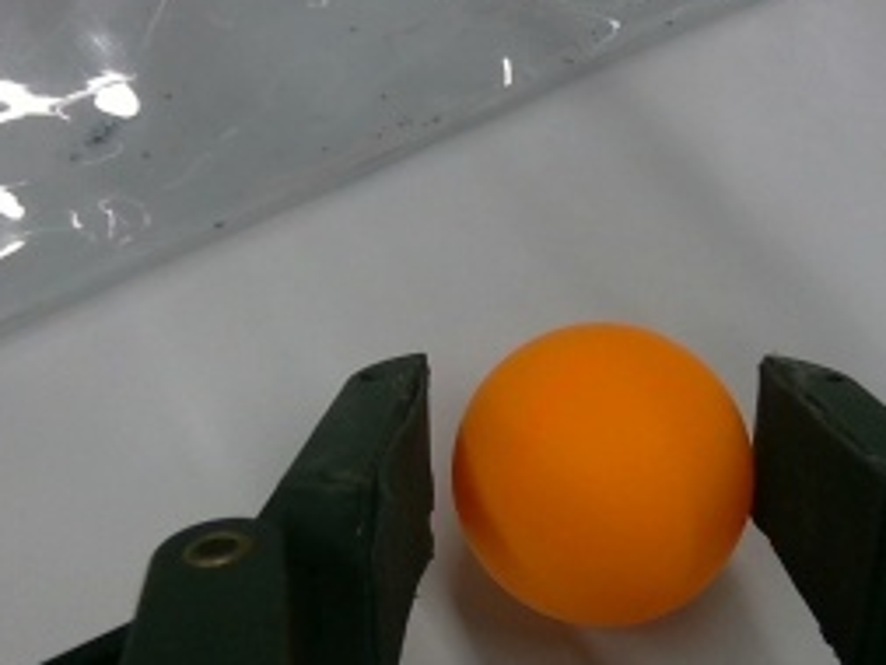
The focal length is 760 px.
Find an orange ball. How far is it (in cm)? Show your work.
Location: (600, 470)
Endpoints: (602, 323), (602, 628)
Apparent size = 628 - 323 = 305 px
Actual size ≈ 3.4 cm
Distance = focal length * actual size / apparent size = 760 * 3.4 / 305 = 8.5 cm
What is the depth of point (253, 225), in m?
0.142
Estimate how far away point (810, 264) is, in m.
0.143
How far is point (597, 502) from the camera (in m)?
0.079
